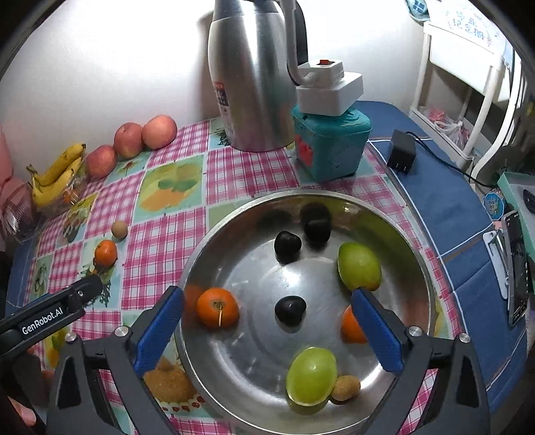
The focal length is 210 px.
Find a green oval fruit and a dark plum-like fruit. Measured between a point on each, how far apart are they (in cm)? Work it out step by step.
Green oval fruit: pixel (310, 374), depth ≈ 11.8 cm
Dark plum-like fruit: pixel (290, 309), depth ≈ 16.2 cm
Offset in the image plane ≈ 3.9 cm
Depth offset = 16.2 - 11.8 = 4.4 cm
Straight-line distance = √(offset in the image plane² + depth offset²) = √(3.9² + 4.4²) = 5.9 cm
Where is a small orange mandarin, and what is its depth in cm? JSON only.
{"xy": [217, 307], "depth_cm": 15.6}
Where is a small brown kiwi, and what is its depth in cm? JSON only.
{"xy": [346, 387], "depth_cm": 11.9}
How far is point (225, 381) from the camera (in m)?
0.14
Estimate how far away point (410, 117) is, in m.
0.39
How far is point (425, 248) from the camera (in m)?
0.19
